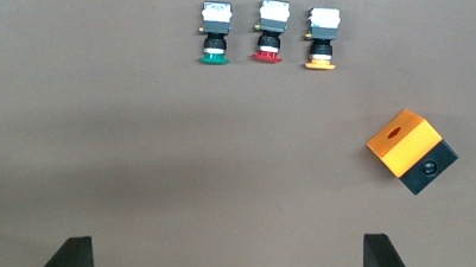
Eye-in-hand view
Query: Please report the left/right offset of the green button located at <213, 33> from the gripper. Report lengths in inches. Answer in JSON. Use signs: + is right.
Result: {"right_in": -1.7}
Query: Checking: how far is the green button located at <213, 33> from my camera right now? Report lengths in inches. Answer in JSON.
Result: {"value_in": 22.9}
